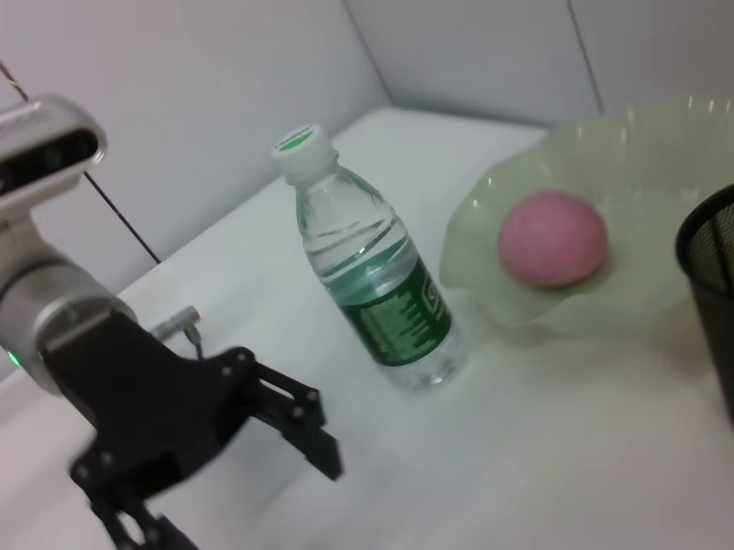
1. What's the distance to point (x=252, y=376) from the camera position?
Point (x=252, y=376) sits about 32.2 centimetres away.
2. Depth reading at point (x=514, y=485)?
About 35.7 centimetres from the camera.
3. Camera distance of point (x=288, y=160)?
I'd estimate 35.6 centimetres.
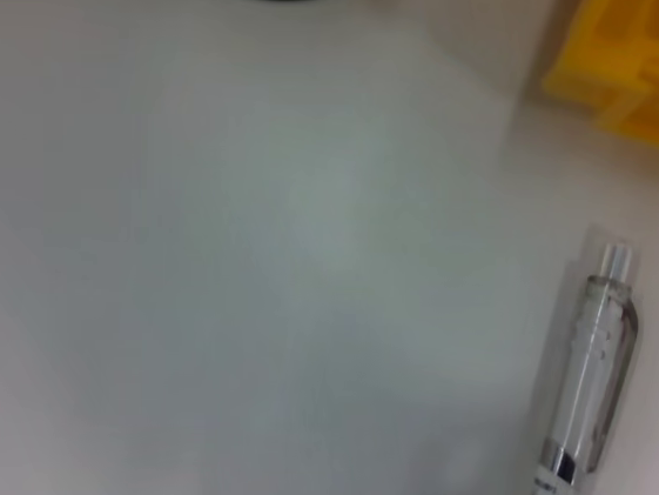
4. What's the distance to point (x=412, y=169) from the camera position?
Point (x=412, y=169) sits about 19.1 centimetres away.
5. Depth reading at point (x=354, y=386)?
About 19.1 centimetres from the camera.
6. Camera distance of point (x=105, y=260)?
I'd estimate 19.6 centimetres.
